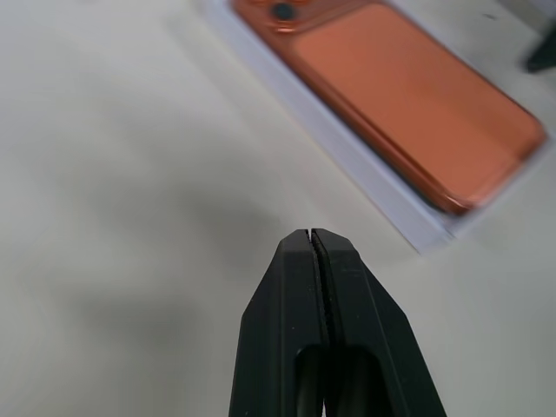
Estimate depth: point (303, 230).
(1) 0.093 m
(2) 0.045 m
(1)
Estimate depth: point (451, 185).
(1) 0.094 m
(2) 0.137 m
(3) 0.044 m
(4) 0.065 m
(2)
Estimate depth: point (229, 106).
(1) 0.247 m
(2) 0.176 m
(2)
